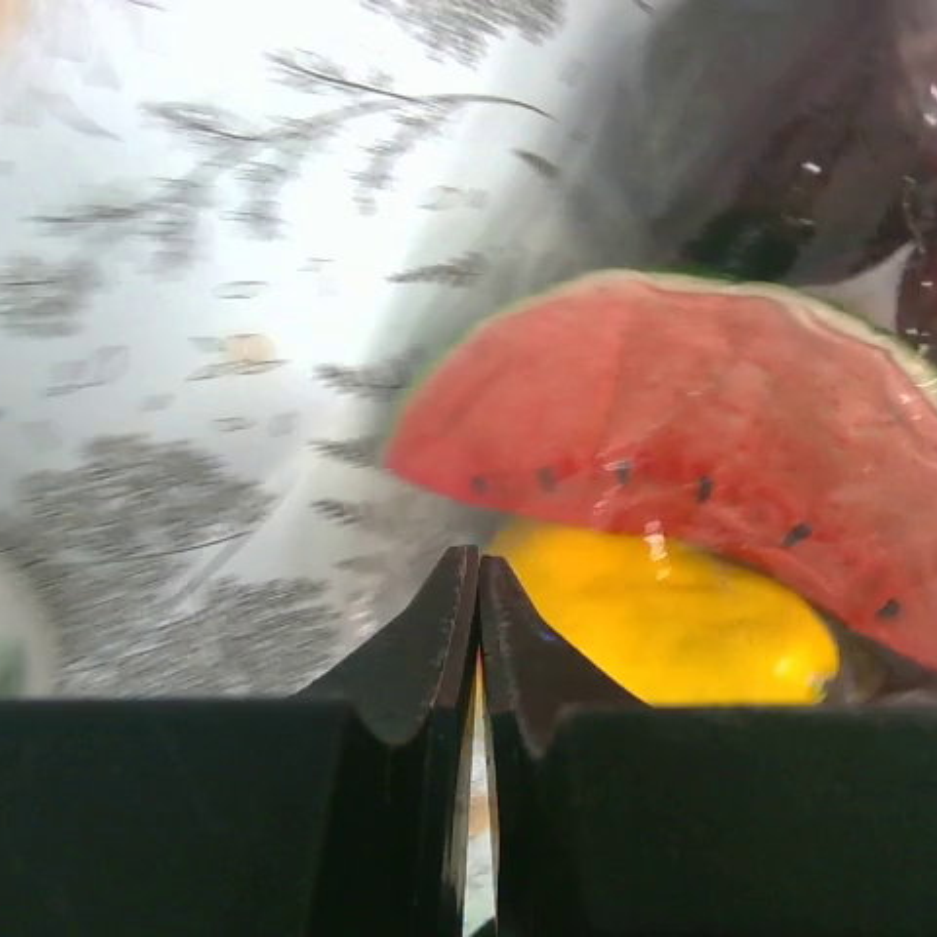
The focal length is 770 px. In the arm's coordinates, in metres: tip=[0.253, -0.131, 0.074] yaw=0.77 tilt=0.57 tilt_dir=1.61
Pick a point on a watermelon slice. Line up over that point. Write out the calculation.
Watermelon slice: at (740, 420)
Spot straight below the gripper: (403, 468)
Offset right in the image ≈ 0.059 m
Offset up in the image ≈ 0.022 m
Image right, in the arm's axes = (cos(yaw), sin(yaw)) = (cos(0.77), sin(0.77)) = (0.718, 0.696)
Image up, in the arm's axes = (-sin(yaw), cos(yaw)) = (-0.696, 0.718)
Move = offset right × image right + offset up × image up = 0.059 × (0.718, 0.696) + 0.022 × (-0.696, 0.718) = (0.027, 0.057) m
New position = tip + move = (0.253, -0.131) + (0.027, 0.057) = (0.280, -0.074) m
Length of the move = √(0.027² + 0.057²) = 0.063 m
Already lined up (within 0.02 m)? 0.063 ≥ 0.02, so no
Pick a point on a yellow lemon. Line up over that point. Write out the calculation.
Yellow lemon: at (688, 629)
Spot straight below the gripper: (403, 468)
Offset right in the image ≈ 0.046 m
Offset up in the image ≈ -0.023 m
Image right, in the arm's axes = (cos(yaw), sin(yaw)) = (cos(0.77), sin(0.77)) = (0.718, 0.696)
Image up, in the arm's axes = (-sin(yaw), cos(yaw)) = (-0.696, 0.718)
Move = offset right × image right + offset up × image up = 0.046 × (0.718, 0.696) + (-0.023) × (-0.696, 0.718) = (0.049, 0.016) m
New position = tip + move = (0.253, -0.131) + (0.049, 0.016) = (0.302, -0.115) m
Length of the move = √(0.049² + 0.016²) = 0.052 m
Already lined up (within 0.02 m)? 0.052 ≥ 0.02, so no
